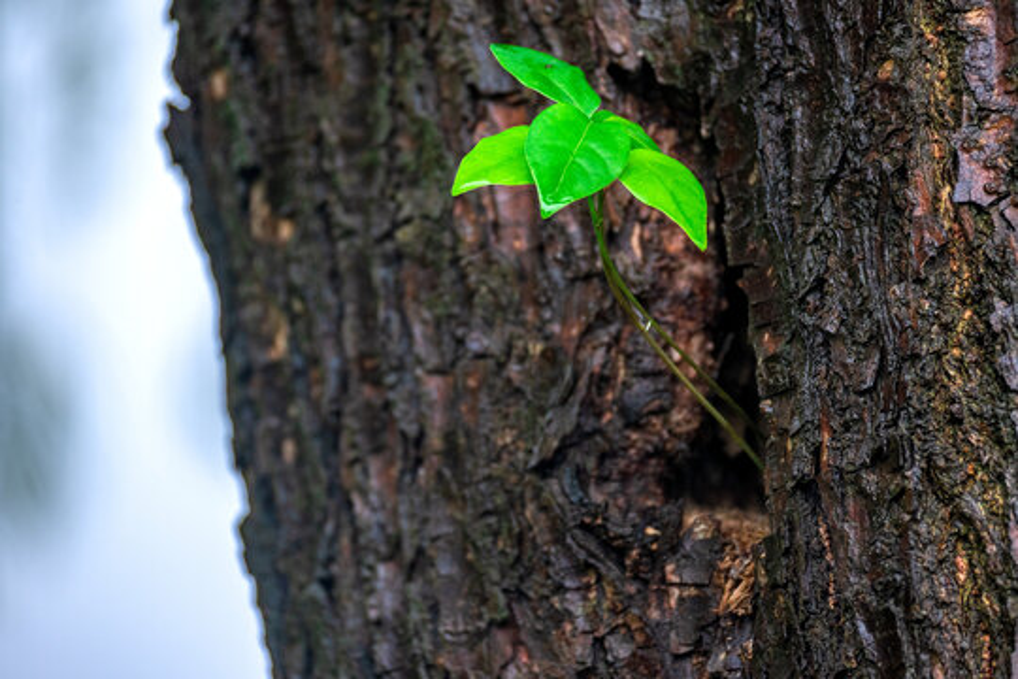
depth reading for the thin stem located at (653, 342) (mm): 455
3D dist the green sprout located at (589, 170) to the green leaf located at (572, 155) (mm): 7
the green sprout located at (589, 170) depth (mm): 388
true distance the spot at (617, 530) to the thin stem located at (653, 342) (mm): 69
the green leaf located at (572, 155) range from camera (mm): 389
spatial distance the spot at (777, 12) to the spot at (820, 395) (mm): 125
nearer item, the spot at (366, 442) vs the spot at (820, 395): spot at (820, 395)
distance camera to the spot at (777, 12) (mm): 454
